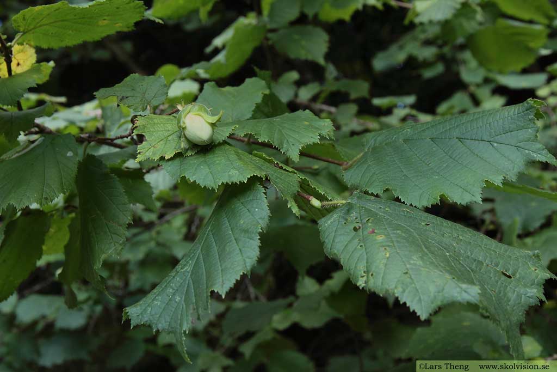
Can you tell me whether the spot at pixel x=63, y=146 or the green foliage seen at x=431, y=262 is closer to the camera?
A. the green foliage seen at x=431, y=262
B. the spot at pixel x=63, y=146
A. the green foliage seen at x=431, y=262
Depth estimate for the green hazelnut husk seen at x=197, y=123, please.
A. 0.315 m
B. 0.493 m
A. 0.315 m
I'd like the distance from the camera to the spot at pixel x=38, y=168.
A. 0.218 m
B. 0.536 m
C. 0.342 m
C. 0.342 m
Can you tell how far the spot at pixel x=439, y=163 is from the camera?
A. 0.344 m
B. 0.746 m
A. 0.344 m
